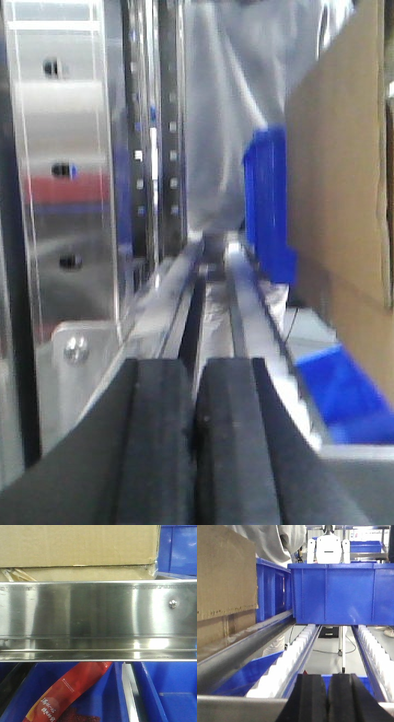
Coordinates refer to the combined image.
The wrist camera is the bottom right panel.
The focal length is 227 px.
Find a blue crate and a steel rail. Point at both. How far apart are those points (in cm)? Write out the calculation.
Blue crate: at (354, 594), depth ≈ 63.6 cm
Steel rail: at (223, 717), depth ≈ 17.4 cm
Offset in the image plane ≈ 22.9 cm
Depth offset = 63.6 - 17.4 = 46.2 cm
Total distance = sqrt(offset in the image plane^2 + depth offset^2) = sqrt(22.9^2 + 46.2^2) = 51.6 cm
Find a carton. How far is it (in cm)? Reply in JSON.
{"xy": [215, 575], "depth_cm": 35.9}
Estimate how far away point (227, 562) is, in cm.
40.9
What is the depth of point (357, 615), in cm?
66.4
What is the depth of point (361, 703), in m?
0.088
